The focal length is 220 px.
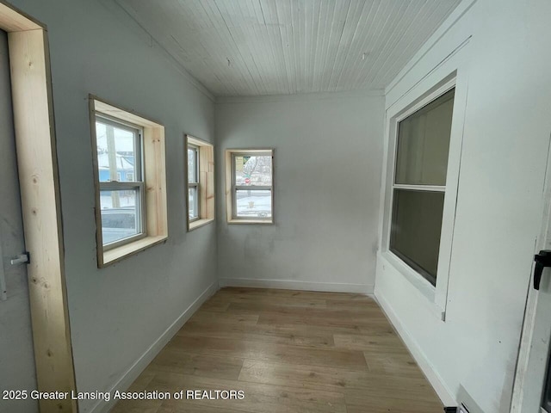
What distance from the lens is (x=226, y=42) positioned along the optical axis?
5.98 feet

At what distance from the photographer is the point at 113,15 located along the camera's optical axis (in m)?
1.39

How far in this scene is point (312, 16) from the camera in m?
1.52

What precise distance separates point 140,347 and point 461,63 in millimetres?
3025

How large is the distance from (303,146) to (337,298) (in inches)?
80.9

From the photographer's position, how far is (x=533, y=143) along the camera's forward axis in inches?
37.2

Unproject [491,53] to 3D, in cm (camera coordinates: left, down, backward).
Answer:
(-115, -82, -117)

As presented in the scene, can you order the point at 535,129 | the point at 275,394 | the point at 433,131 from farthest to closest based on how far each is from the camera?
the point at 433,131 > the point at 275,394 > the point at 535,129

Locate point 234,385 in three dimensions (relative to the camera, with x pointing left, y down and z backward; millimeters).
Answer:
(300, 1315, -1611)

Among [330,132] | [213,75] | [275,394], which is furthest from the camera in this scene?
[330,132]

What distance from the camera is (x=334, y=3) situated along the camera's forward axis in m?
1.41

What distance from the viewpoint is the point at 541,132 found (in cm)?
92

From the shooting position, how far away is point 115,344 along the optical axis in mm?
1482

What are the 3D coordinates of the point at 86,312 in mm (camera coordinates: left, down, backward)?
(1087, 612, -1266)

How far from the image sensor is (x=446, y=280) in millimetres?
1504

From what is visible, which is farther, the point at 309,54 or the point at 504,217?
the point at 309,54

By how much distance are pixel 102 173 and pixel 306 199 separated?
2.18 m

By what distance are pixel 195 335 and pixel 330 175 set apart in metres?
2.38

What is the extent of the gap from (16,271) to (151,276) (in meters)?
0.83

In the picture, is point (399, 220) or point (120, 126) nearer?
point (120, 126)

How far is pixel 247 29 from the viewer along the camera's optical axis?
1.66 m

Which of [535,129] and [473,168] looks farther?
[473,168]

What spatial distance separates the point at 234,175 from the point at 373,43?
7.18 ft
